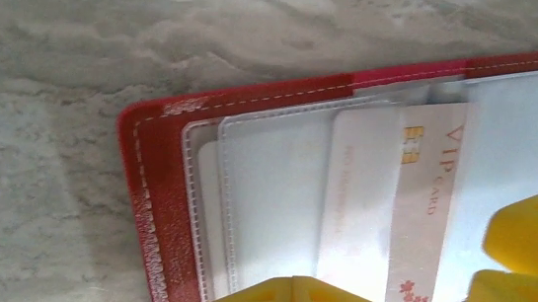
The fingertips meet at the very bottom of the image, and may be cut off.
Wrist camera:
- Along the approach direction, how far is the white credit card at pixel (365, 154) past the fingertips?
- 3.3 cm along the approach axis.
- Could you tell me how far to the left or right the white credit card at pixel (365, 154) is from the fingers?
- Just about 2.1 cm to the right.
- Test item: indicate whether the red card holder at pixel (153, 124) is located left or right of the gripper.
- Left for the red card holder at pixel (153, 124).
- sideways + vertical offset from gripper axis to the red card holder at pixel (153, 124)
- You'd move 3.1 cm to the left and 4.0 cm up.
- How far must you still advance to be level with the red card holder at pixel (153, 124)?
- About 1.0 cm along the axis.
